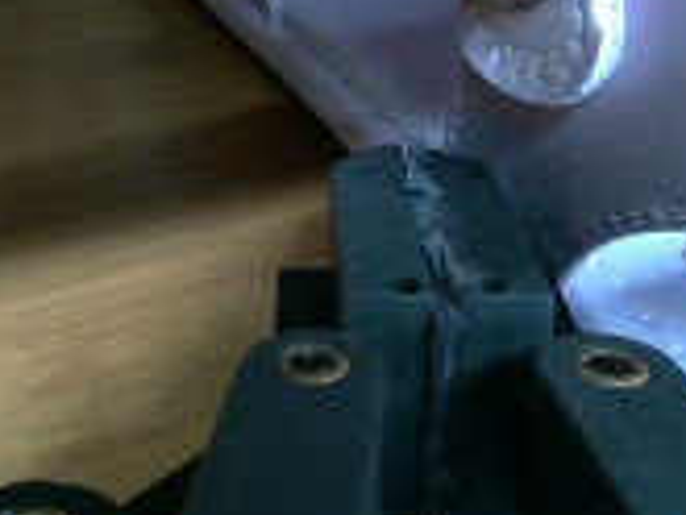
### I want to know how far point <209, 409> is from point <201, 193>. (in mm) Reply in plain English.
My estimate is 32 mm.

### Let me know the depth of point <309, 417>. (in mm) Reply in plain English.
64 mm.

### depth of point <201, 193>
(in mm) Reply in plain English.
It's about 122 mm away.

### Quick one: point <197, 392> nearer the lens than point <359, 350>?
No.

